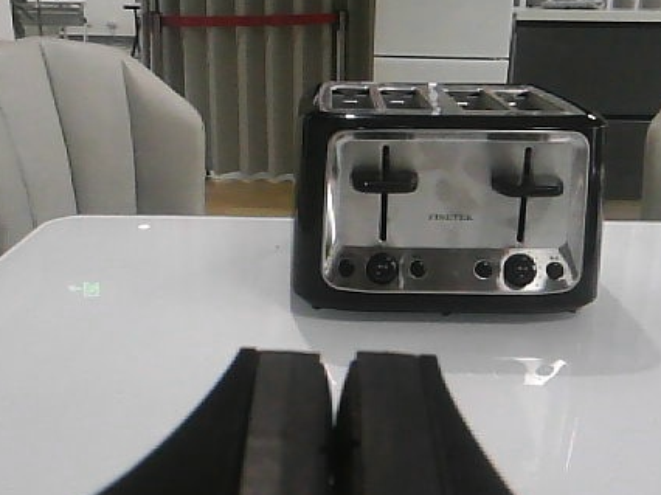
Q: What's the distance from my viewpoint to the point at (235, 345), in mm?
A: about 601 millimeters
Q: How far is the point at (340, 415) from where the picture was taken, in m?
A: about 0.109 meters
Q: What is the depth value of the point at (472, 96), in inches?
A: about 29.0 inches
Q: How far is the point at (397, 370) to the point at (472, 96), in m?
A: about 0.659 meters
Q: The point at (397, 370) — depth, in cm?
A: about 11.2 centimeters
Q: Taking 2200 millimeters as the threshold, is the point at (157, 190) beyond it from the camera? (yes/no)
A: no
